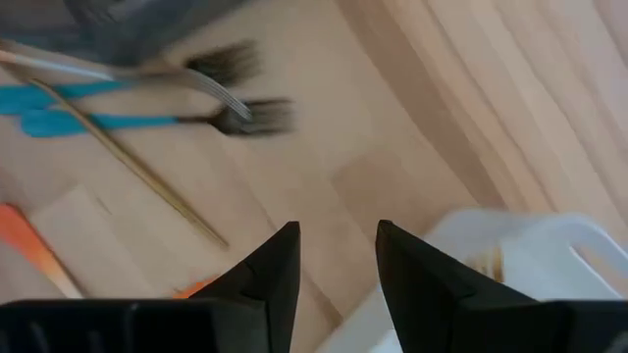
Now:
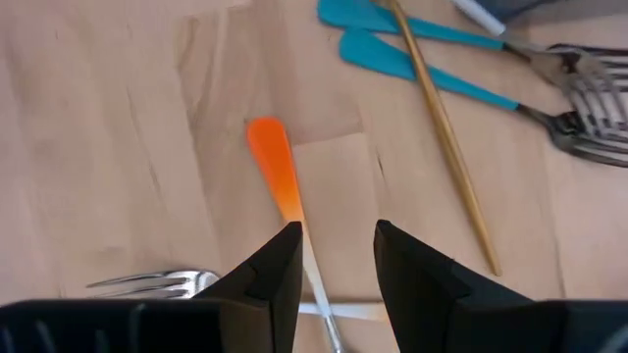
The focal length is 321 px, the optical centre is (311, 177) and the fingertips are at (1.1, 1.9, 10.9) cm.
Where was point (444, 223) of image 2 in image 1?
[170, 225]
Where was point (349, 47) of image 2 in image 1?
[31, 126]
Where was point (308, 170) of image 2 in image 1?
[49, 229]
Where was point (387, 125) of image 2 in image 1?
[90, 172]
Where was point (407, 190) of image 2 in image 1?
[130, 213]
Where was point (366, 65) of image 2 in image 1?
[52, 135]
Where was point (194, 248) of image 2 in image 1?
out of view
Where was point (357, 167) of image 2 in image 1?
[85, 212]
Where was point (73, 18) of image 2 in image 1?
out of view
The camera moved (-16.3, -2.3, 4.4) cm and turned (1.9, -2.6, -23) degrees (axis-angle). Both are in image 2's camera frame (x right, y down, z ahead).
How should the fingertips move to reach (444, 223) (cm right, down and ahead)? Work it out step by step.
Match in image 1: (170, 225)
Lens distortion: small
With the camera's turn undone = (170, 225) rotated by (-1.9, 2.6, 23) degrees = (177, 179)
Disparity in x = 177 - 444 = -267 px
Pixels from centre = 177 - 311 = -134 px
Depth = (focal length * move right - pixels from centre * move ahead) / disparity = (321 * (-16.3) - (-134) * 4.4) / (-267) = (-5232.3 - (-589.6)) / (-267) = -4642.7 / (-267) = 17.4 cm
Right of the camera = (x - centre x) * depth / focal length = (444 - 311) * 17.4 / 321 = 7.2 cm
Down from the camera = (y - centre y) * depth / focal length = (223 - 177) * 17.4 / 321 = 2.5 cm
Offset = (right, down, depth) - fingertips = (7.2, 2.5, 17.4) - (1.1, 1.9, 10.9) = (6.1, 0.6, 6.5) cm
Is that point where the fingertips would close? no
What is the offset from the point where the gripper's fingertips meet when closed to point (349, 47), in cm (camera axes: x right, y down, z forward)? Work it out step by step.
Match in image 1: (31, 126)
Lens distortion: small
With the camera's turn undone = (31, 126) rotated by (-1.9, 2.6, 23) degrees = (96, 41)
Disparity in x = 96 - 349 = -253 px
Pixels from centre = 96 - 311 = -215 px
Depth = (focal length * move right - pixels from centre * move ahead) / disparity = (321 * (-16.3) - (-215) * 4.4) / (-253) = (-5232.3 - (-946)) / (-253) = -4286.3 / (-253) = 16.9 cm
Right of the camera = (x - centre x) * depth / focal length = (349 - 311) * 16.9 / 321 = 2.0 cm
Down from the camera = (y - centre y) * depth / focal length = (47 - 177) * 16.9 / 321 = -6.8 cm
Offset = (right, down, depth) - fingertips = (2.0, -6.8, 16.9) - (1.1, 1.9, 10.9) = (0.9, -8.7, 6.0) cm
Is that point where the fingertips would close? no
